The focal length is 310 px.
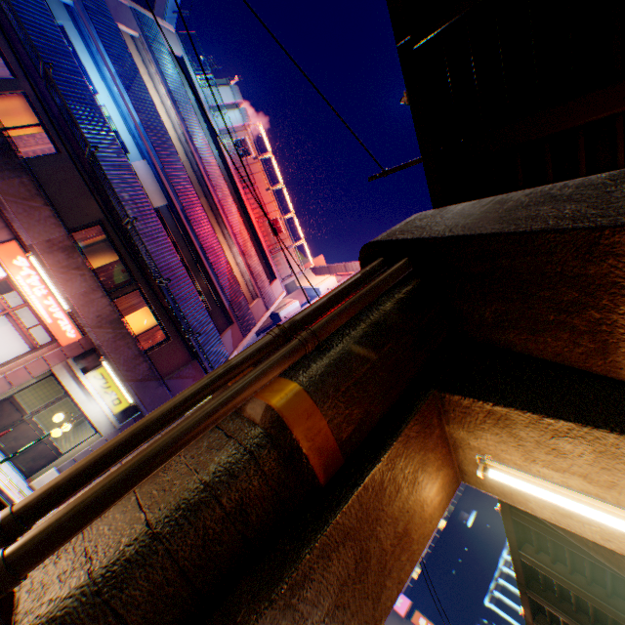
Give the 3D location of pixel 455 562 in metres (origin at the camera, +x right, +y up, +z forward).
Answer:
(24.25, -42.29, 52.97)

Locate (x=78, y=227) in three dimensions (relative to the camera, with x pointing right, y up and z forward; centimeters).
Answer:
(-938, 343, 1253)

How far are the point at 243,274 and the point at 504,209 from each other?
1887 cm

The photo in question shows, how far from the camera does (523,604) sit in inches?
381

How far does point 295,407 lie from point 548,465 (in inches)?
98.2

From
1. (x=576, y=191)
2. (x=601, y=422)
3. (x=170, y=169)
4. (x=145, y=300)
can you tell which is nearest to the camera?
(x=601, y=422)

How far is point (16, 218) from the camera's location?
33.9 ft

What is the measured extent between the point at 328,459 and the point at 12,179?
13.6 metres

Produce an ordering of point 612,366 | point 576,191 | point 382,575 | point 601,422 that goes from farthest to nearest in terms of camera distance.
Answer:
point 576,191
point 382,575
point 612,366
point 601,422

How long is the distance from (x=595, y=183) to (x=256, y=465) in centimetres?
459

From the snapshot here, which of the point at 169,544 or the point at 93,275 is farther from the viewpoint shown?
the point at 93,275

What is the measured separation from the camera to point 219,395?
274 centimetres

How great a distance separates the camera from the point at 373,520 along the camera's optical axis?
2898mm

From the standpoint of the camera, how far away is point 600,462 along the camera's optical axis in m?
2.62

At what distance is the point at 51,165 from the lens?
38.9 feet

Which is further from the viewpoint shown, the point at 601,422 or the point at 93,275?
the point at 93,275

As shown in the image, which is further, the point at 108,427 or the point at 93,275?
the point at 108,427

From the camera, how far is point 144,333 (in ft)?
48.1

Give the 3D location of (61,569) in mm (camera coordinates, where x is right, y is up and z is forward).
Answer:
(-1704, -1743, 2117)

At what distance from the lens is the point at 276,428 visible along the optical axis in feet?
8.94

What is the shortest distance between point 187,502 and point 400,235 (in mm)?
4058

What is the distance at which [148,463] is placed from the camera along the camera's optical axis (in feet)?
7.61

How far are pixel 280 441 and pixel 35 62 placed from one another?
1537cm
